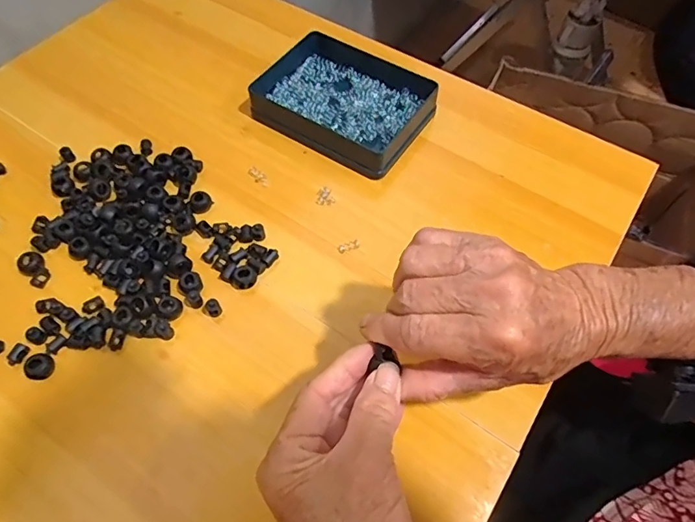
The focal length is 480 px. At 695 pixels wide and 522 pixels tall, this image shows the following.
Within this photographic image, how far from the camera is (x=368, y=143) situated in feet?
1.426

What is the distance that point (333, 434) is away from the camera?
25.7 cm

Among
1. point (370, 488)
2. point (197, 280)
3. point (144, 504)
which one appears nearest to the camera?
point (370, 488)

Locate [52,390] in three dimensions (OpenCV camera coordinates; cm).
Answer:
(-20.3, 8.9, 33.0)

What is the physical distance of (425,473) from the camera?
0.301 m

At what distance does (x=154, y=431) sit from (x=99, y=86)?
358 mm

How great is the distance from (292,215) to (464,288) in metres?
0.202

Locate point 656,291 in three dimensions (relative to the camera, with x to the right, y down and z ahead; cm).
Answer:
(17.7, 1.8, 27.6)

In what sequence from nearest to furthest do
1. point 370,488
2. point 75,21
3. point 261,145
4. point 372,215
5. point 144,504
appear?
point 370,488 < point 144,504 < point 372,215 < point 261,145 < point 75,21

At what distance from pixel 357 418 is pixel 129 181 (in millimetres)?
298

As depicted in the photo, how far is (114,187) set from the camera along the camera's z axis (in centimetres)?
40.9

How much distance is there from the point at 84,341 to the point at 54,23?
1.283 ft

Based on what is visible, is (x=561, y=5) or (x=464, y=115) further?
(x=561, y=5)

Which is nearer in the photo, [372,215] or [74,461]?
[74,461]

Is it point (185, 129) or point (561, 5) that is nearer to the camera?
point (185, 129)

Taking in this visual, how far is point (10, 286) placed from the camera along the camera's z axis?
0.367 meters

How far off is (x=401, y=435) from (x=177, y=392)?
15.4cm

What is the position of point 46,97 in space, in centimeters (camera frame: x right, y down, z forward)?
(-29.9, -16.2, 47.8)

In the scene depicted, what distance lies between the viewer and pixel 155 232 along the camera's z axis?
0.385 meters

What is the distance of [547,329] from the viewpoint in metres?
0.240

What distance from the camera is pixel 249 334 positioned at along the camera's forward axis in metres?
0.351

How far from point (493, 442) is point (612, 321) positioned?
10.9cm

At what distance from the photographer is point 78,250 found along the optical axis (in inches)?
14.78
